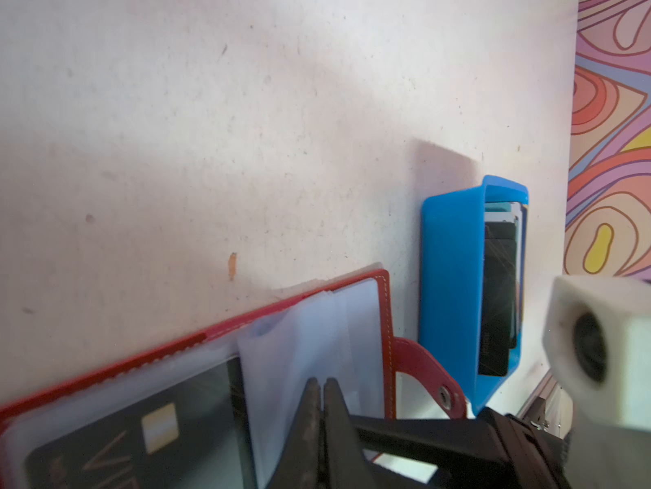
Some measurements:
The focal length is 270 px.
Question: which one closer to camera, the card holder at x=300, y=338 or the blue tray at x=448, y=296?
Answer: The card holder, I think.

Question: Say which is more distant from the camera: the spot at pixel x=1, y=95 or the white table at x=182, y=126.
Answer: The white table at x=182, y=126 is deeper.

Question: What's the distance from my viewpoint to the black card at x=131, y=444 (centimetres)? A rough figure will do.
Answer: 8 cm.

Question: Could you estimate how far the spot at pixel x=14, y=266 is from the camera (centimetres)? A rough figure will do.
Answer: Roughly 7 cm from the viewpoint.

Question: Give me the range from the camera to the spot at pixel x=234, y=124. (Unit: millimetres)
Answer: Depth: 98 mm.

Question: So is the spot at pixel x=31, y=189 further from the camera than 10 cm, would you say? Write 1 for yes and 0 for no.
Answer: 0

